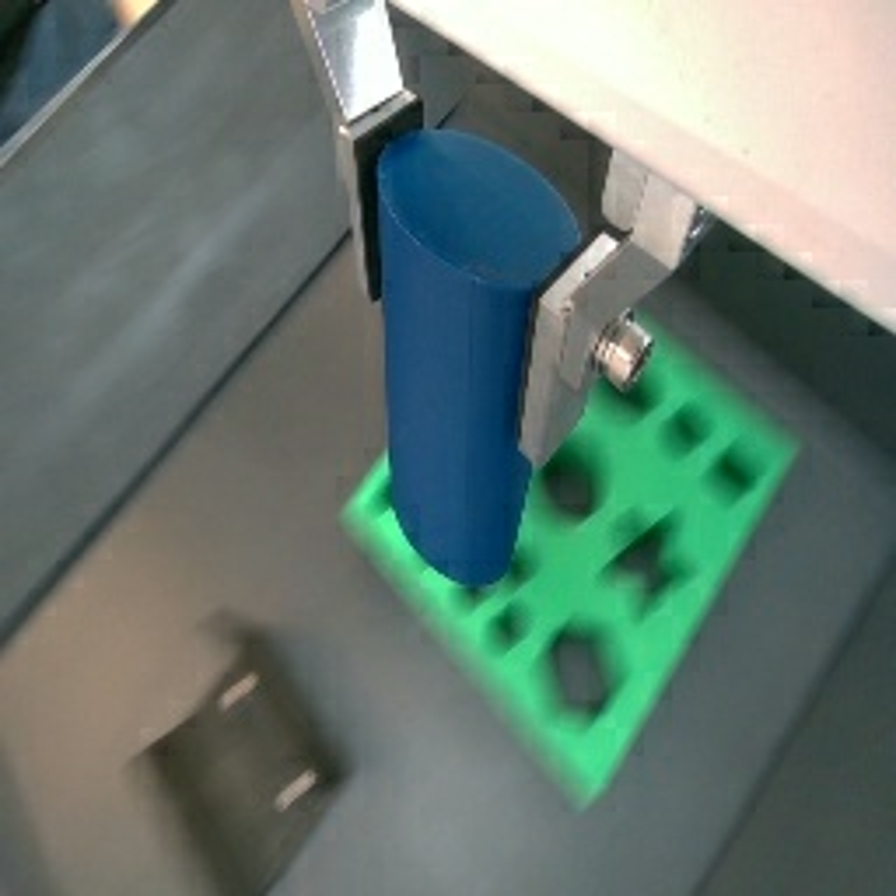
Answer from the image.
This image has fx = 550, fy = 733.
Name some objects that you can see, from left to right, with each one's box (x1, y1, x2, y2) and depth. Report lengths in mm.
1. black plastic part: [147, 634, 340, 896], 419 mm
2. green shape sorting board: [343, 336, 794, 808], 388 mm

